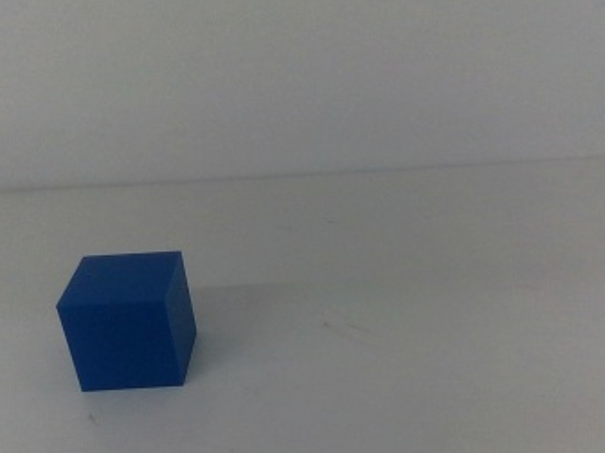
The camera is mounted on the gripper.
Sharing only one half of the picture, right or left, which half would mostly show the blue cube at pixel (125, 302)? Left.
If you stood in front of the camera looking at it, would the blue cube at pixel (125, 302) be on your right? Yes.
